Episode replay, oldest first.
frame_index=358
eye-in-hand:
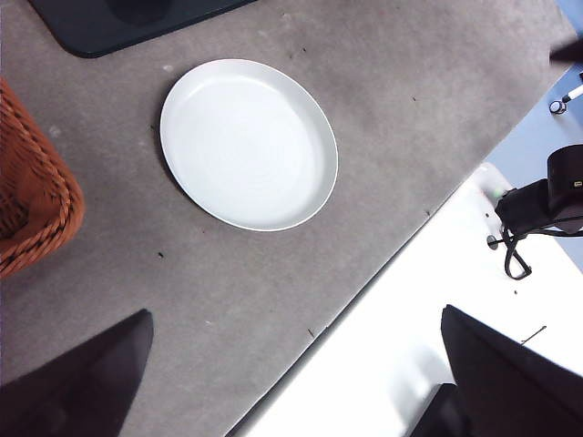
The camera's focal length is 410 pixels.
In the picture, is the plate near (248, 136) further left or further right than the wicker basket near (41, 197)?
Right
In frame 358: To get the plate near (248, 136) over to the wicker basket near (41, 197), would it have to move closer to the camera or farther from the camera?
Closer
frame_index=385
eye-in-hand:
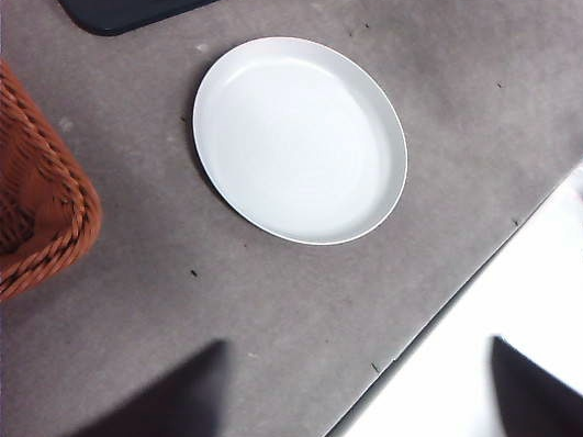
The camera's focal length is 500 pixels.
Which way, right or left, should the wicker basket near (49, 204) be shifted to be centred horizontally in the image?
Right
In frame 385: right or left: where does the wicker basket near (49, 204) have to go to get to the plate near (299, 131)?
Right
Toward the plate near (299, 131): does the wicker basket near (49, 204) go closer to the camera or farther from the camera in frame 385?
Farther
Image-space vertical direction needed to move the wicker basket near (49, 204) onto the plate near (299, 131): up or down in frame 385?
Up
